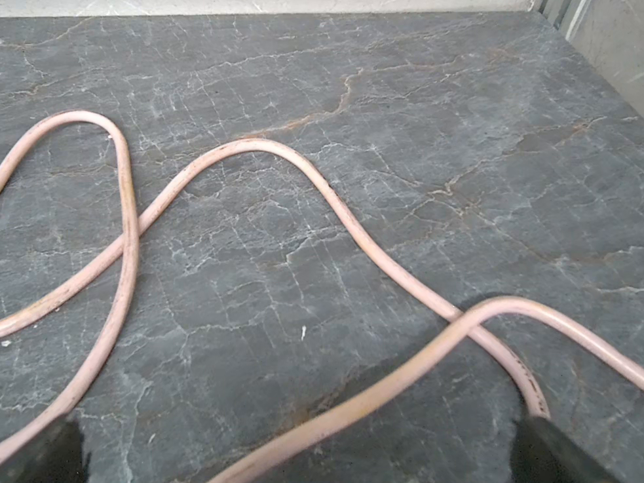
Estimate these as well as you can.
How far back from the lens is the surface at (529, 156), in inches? 11.4
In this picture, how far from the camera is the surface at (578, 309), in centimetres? 22.5
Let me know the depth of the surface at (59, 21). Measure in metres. 0.353
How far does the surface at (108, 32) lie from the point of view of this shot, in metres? 0.348
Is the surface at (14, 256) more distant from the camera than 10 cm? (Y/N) Y
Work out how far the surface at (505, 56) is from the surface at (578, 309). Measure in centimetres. 23.1
